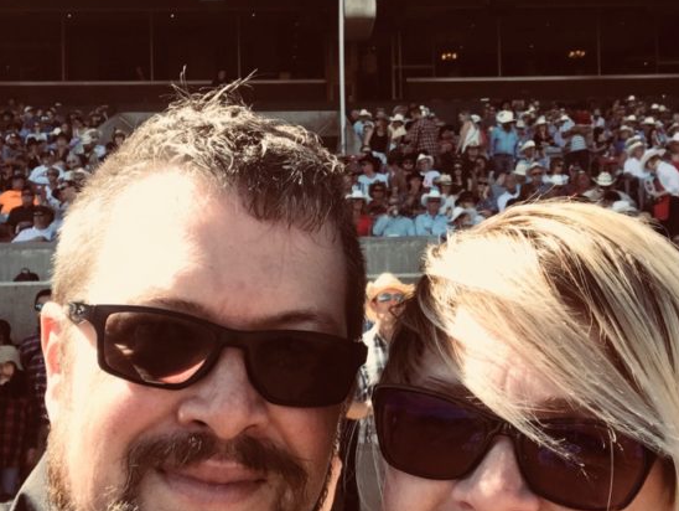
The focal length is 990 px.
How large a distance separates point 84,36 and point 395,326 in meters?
24.5

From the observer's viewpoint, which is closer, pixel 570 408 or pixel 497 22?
pixel 570 408

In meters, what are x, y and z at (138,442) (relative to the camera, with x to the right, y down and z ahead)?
(-0.27, 0.25, 1.30)

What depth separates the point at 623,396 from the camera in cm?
128

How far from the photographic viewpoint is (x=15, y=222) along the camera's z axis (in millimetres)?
12366

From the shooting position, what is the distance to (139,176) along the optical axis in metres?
1.47

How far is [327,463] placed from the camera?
1.43 m

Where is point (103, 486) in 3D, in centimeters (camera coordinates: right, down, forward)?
(-31, 30, 128)

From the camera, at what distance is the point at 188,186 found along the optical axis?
1.41 m

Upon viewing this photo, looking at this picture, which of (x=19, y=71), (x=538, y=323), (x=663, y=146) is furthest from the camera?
(x=19, y=71)

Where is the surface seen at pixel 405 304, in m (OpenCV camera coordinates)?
(0.10, 0.07, 1.48)

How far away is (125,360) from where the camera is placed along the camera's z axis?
1.32m

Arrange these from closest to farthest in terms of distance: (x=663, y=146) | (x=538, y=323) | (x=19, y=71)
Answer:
(x=538, y=323) < (x=663, y=146) < (x=19, y=71)

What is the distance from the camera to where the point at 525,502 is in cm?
128

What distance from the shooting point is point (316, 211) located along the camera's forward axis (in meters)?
1.46

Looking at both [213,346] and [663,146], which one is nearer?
[213,346]

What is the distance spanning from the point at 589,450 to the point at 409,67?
954 inches

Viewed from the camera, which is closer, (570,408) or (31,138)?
(570,408)

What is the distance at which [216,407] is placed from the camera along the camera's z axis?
1.29 metres

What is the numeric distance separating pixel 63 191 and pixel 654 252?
12368 mm

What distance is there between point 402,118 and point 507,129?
6.56ft

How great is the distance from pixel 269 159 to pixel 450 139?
612 inches

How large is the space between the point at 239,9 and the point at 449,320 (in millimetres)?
23690
